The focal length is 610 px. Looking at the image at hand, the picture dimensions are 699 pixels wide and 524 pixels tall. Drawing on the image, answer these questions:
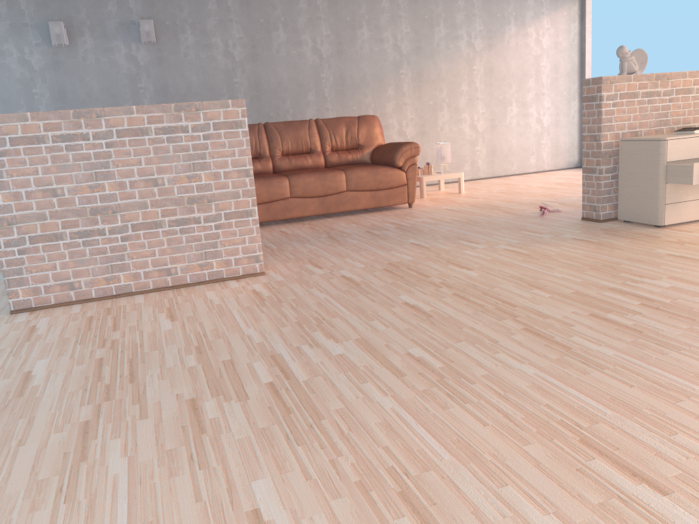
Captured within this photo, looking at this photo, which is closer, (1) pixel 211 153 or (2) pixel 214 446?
(2) pixel 214 446

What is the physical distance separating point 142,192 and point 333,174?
2601 mm

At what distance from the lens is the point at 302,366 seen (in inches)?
88.5

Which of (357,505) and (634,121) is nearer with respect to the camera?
(357,505)

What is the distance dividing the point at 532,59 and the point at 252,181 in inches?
236

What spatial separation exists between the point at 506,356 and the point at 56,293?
8.20 ft

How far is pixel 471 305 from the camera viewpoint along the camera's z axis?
9.21ft

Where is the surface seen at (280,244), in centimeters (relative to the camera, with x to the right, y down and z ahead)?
(-54, -14, 471)

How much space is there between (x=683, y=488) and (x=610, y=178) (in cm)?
354

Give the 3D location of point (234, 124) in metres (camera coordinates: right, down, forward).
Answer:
(-0.67, -0.80, 3.52)

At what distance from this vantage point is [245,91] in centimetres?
704

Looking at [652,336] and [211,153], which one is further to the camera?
[211,153]

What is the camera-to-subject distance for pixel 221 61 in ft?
22.6

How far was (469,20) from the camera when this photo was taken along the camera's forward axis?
25.7 ft

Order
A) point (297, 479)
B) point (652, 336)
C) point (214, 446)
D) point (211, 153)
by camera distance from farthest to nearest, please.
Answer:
point (211, 153) > point (652, 336) > point (214, 446) > point (297, 479)

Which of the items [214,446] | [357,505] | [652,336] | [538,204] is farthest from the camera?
[538,204]

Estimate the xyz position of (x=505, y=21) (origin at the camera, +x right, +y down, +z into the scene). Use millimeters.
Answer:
(2061, -3180, 8000)

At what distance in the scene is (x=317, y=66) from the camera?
7272 mm

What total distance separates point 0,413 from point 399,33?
6687 mm

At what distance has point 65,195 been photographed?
329 centimetres

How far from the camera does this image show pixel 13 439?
185 centimetres

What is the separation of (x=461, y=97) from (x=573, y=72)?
1.81m

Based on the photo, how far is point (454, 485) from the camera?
4.73 ft
